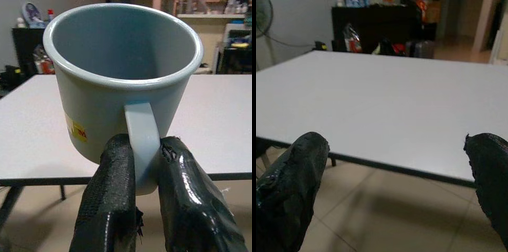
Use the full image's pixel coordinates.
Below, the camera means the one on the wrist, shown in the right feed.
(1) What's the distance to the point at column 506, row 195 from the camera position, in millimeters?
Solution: roughly 71 mm
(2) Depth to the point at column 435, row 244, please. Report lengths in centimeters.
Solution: roughly 84.3 cm
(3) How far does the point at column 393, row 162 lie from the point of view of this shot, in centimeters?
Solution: roughly 32.4 cm
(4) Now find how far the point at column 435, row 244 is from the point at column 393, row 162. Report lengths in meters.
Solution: roughly 0.691 m
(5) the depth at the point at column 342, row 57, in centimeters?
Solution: roughly 88.9 cm
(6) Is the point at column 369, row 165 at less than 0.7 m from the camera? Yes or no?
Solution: yes
